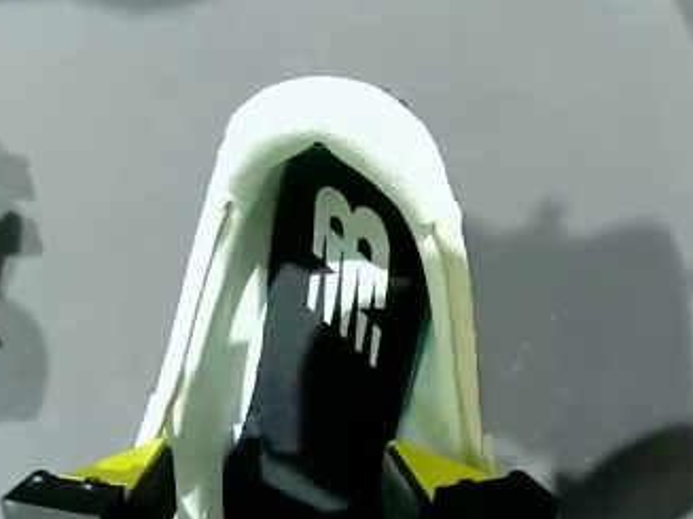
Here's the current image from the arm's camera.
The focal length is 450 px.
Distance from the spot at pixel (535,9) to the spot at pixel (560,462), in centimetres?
24.7 cm
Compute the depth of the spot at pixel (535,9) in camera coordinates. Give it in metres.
0.216 m
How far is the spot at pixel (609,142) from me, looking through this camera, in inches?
8.1 in
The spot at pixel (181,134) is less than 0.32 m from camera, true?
yep
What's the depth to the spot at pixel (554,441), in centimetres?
19.3 cm
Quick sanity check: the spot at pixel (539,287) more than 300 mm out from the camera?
nope
